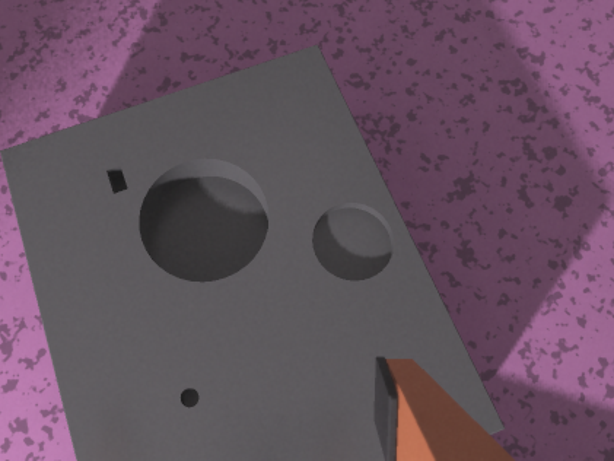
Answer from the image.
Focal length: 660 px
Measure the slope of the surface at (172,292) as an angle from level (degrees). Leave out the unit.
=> 0
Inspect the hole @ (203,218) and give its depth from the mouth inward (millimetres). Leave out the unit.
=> 20
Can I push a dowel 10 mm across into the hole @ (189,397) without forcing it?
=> nope
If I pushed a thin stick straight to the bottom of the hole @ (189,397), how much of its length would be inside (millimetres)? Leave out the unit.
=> 9
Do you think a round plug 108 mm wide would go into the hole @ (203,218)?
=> nope
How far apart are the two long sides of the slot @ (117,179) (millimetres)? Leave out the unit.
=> 6
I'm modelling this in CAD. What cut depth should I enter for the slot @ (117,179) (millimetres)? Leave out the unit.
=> 11
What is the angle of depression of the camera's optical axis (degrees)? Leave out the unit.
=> 72
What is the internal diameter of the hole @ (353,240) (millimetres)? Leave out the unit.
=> 33
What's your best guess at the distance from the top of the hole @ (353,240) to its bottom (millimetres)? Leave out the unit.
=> 6
